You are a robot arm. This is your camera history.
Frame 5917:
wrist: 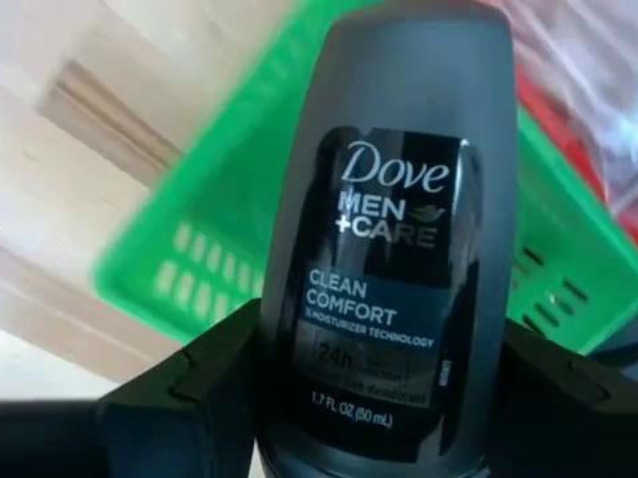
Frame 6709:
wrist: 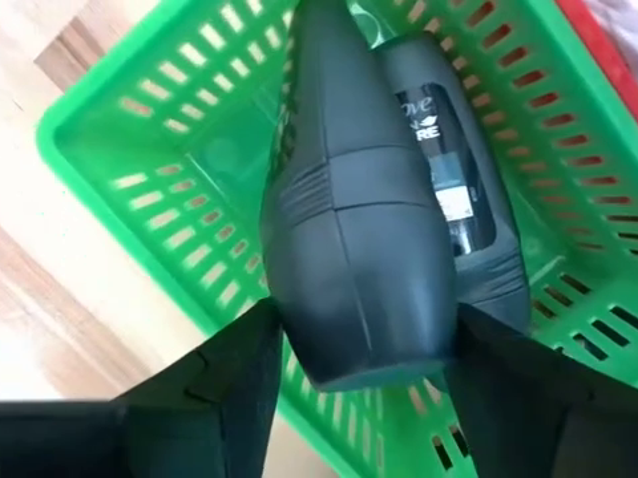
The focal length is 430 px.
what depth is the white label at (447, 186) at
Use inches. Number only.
4.6

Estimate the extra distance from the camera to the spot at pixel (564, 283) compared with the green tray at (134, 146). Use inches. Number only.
0.8

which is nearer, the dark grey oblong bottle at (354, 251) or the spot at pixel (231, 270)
dark grey oblong bottle at (354, 251)

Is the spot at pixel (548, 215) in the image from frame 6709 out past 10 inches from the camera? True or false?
false

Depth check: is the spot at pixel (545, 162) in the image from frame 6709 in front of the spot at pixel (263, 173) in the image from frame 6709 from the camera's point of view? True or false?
true

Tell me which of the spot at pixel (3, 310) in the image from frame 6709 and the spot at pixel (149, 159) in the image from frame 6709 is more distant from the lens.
spot at pixel (3, 310) in the image from frame 6709

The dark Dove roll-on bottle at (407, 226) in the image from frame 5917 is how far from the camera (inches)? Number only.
2.5

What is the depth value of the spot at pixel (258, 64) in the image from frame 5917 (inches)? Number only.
3.9

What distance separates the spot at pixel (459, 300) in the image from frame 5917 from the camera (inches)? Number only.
2.6

